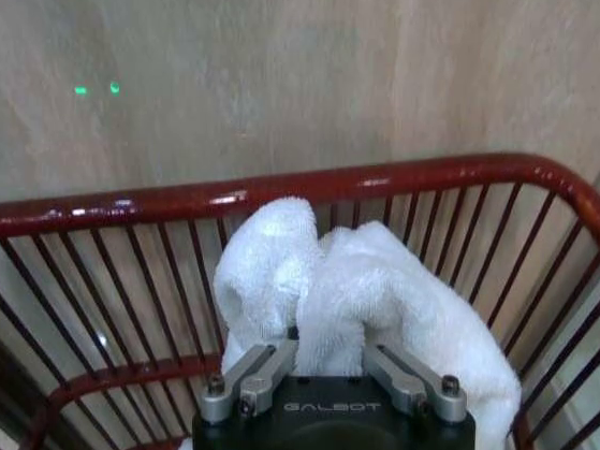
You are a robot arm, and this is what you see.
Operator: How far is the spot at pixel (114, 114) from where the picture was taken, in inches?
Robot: 7.5 in
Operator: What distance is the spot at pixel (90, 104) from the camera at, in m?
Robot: 0.187 m
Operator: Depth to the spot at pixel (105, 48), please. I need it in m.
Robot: 0.174 m
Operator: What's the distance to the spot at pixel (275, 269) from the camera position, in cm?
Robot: 19.1 cm
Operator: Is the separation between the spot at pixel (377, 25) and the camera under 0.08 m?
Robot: no
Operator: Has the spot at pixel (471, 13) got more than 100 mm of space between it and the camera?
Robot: yes
